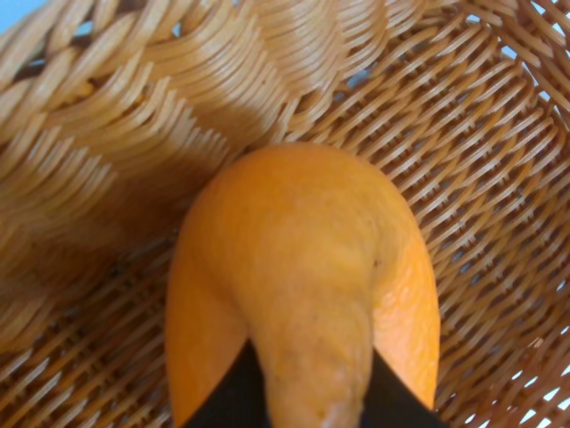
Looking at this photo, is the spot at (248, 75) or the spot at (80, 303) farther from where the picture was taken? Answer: The spot at (80, 303) is further away.
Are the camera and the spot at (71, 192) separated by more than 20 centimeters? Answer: No
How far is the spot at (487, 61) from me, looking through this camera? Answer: 18.0 centimeters from the camera.
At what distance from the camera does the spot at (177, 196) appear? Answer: It's 14.4 centimeters away.
